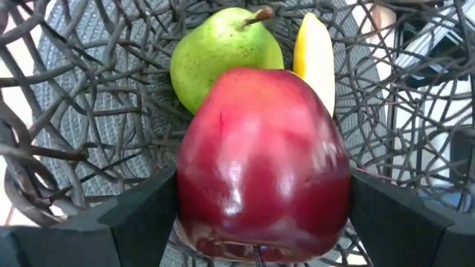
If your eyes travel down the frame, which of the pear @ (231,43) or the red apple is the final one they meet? the red apple
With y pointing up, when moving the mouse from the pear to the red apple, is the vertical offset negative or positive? negative
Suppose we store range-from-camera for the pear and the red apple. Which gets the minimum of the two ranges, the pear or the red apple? the red apple
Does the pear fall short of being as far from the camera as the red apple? no
